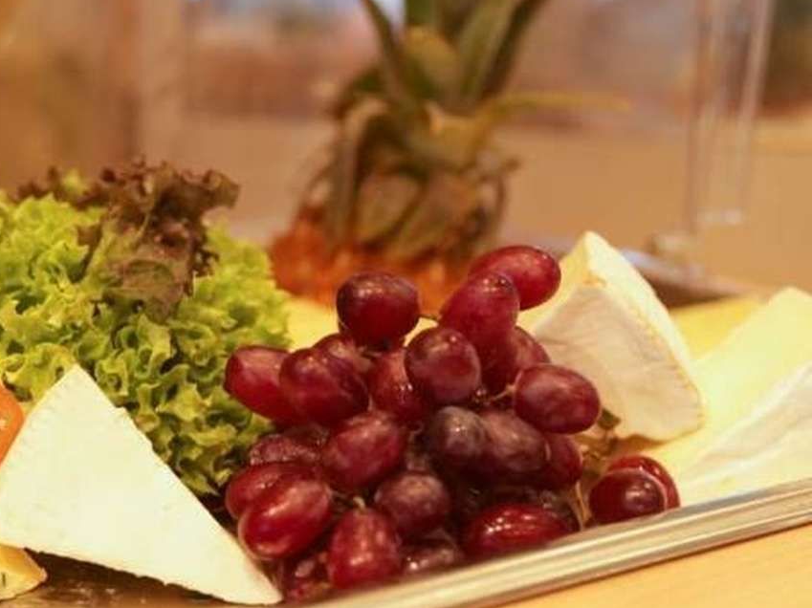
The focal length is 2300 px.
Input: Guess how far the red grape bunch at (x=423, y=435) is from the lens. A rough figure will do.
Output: 55 cm
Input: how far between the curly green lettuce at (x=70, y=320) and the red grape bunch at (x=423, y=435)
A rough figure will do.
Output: 10 cm
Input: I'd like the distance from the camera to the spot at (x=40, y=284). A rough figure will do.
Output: 60 cm
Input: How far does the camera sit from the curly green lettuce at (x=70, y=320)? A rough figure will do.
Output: 59 cm
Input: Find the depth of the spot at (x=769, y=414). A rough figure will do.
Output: 59 cm
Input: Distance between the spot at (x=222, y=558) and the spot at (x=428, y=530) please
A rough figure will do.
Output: 5 cm
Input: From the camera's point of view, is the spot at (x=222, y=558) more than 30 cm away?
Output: Yes
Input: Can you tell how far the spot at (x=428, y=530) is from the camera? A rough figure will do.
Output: 54 cm
